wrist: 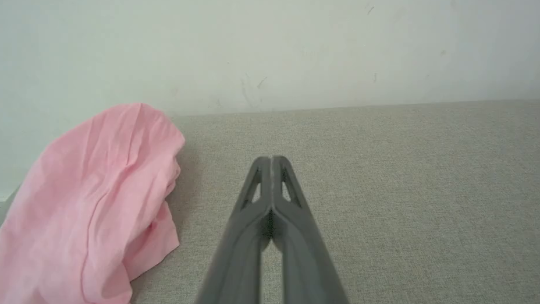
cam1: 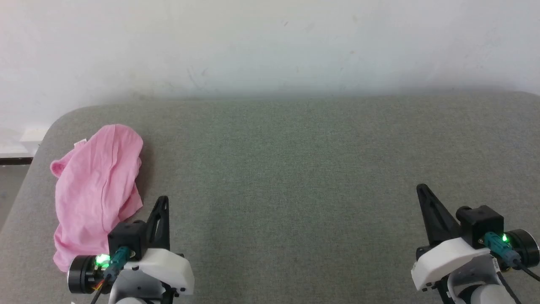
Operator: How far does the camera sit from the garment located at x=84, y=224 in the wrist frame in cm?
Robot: 22.0
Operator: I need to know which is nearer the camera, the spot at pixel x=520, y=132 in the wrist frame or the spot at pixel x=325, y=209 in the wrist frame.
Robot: spot at pixel x=325, y=209 in the wrist frame
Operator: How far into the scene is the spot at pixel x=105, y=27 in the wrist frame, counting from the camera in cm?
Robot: 50.0
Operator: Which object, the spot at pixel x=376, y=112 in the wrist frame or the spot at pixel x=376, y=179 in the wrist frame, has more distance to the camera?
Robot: spot at pixel x=376, y=112 in the wrist frame
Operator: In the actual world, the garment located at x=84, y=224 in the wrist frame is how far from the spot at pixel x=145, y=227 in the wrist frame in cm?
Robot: 4.3
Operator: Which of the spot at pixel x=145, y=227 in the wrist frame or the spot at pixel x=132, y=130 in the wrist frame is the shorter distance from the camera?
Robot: spot at pixel x=145, y=227 in the wrist frame
